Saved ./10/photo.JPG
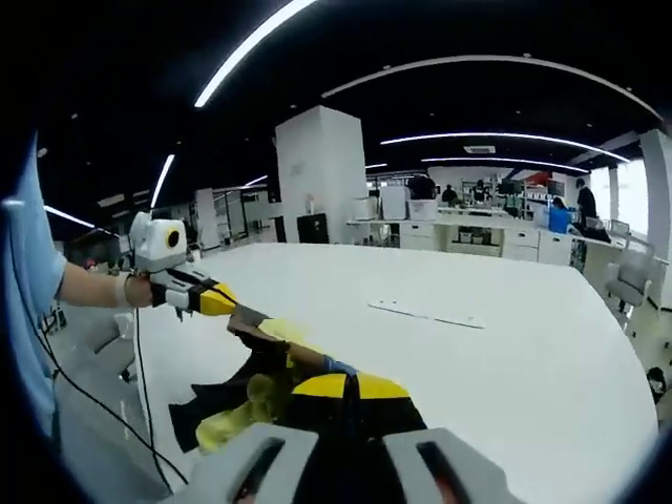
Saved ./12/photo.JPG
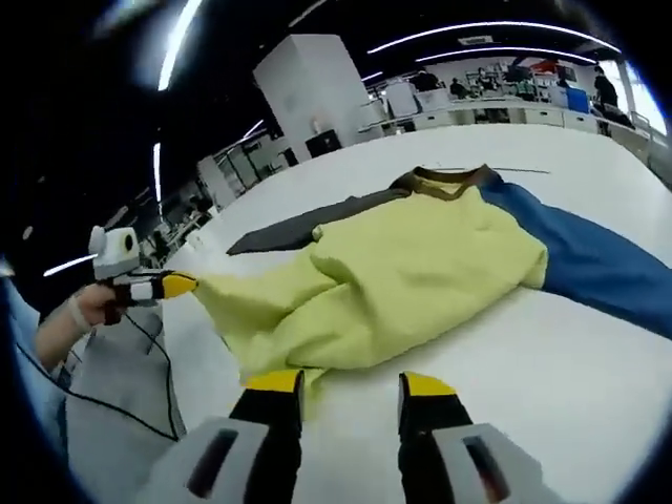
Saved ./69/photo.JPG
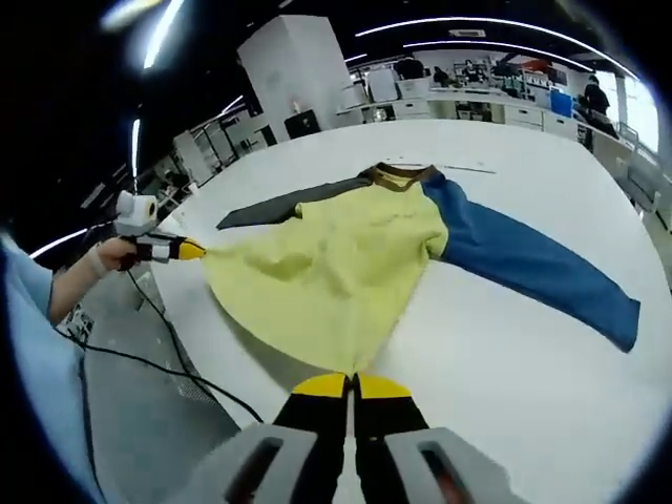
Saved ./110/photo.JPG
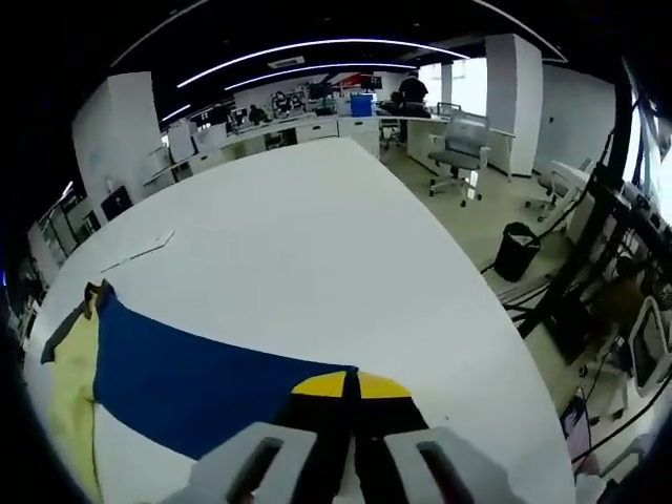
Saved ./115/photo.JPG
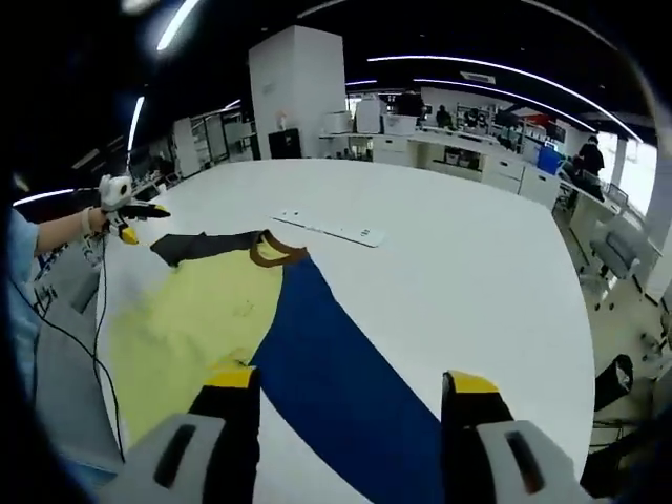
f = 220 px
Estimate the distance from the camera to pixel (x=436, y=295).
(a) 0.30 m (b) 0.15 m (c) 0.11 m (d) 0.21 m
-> a
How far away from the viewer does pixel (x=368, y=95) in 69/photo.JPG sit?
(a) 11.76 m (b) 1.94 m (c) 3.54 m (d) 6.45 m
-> b
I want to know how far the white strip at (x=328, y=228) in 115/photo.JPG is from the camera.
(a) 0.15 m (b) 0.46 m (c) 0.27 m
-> b
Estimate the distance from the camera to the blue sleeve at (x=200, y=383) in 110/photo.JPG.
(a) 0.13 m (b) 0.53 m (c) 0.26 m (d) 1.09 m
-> a
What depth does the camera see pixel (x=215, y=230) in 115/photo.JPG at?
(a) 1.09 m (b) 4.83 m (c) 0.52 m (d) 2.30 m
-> c
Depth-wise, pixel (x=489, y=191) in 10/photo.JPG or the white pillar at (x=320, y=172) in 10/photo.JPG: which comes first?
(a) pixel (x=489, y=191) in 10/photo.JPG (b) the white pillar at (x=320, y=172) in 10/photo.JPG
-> b
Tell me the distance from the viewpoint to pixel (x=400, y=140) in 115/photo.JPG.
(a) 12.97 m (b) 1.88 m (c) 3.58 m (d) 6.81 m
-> b
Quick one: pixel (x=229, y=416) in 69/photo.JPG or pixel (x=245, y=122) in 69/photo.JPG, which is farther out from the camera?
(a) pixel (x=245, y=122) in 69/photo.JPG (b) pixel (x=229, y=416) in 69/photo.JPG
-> a
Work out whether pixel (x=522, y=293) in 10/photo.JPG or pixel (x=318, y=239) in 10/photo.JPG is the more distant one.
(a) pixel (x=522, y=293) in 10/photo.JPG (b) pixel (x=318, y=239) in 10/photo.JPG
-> b
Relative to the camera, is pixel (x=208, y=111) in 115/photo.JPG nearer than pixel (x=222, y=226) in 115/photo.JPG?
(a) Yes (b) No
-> b
